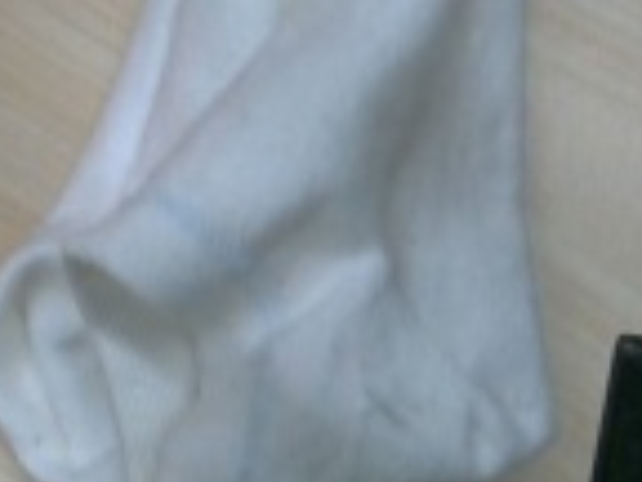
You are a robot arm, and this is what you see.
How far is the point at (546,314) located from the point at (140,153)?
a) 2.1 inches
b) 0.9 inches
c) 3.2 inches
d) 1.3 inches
c
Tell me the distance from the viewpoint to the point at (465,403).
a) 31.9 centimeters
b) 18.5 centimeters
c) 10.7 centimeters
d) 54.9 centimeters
b
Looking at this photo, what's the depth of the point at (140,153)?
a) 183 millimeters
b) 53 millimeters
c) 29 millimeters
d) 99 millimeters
a
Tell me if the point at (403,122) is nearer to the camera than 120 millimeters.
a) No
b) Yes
a
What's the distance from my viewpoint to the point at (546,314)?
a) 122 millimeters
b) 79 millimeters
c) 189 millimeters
c
